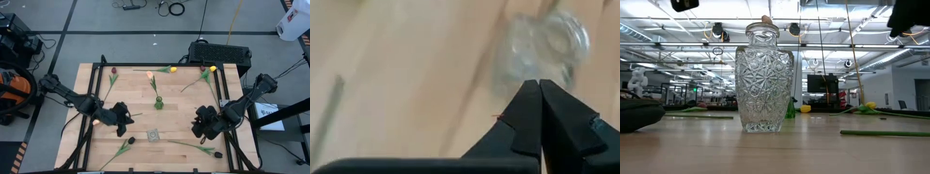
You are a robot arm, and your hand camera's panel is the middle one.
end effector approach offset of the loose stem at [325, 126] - 0.131 meters.
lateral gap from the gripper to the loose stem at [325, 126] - Left by 0.175 meters.
